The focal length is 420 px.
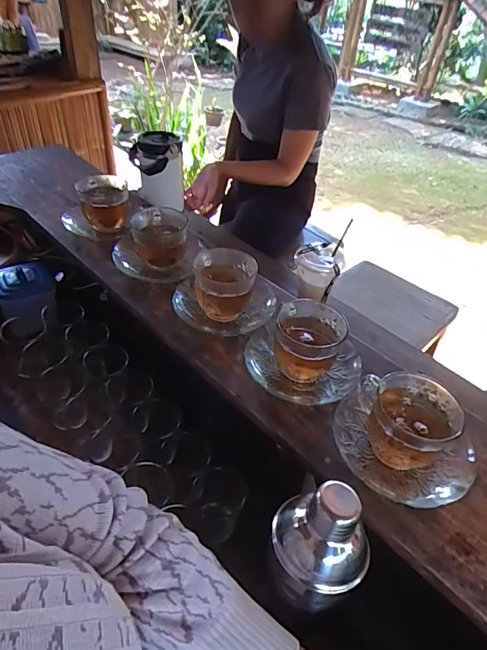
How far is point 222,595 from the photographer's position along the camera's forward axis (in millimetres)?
329

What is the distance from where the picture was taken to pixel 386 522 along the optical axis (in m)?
0.379

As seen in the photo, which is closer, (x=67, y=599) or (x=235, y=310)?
(x=67, y=599)

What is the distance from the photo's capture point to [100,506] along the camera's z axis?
309mm

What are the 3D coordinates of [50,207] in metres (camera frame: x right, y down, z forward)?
(-0.334, -0.202, 0.723)

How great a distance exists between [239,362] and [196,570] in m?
0.235

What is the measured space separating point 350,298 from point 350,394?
2.224 ft

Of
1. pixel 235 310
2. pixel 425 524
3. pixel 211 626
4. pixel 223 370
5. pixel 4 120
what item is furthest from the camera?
pixel 4 120

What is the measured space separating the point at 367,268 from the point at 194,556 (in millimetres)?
977

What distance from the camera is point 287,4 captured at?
1031mm

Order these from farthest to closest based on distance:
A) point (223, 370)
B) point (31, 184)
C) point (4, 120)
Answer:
point (4, 120)
point (31, 184)
point (223, 370)

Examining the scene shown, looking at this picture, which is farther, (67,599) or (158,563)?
(158,563)

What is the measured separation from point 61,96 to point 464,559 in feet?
5.036

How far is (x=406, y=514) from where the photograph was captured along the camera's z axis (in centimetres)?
38.4

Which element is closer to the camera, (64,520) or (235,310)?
(64,520)

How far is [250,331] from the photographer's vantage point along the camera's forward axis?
0.535 meters

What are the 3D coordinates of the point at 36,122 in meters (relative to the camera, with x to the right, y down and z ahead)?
(-0.635, -0.619, 1.281)

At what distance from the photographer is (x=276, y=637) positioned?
32.1 centimetres

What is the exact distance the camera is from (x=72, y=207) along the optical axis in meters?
0.725

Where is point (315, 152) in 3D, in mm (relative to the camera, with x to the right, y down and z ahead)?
(199, -477, 1154)

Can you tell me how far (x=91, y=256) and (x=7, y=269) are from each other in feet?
0.466

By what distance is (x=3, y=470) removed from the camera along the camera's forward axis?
0.244 m

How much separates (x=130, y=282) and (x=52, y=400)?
0.208m
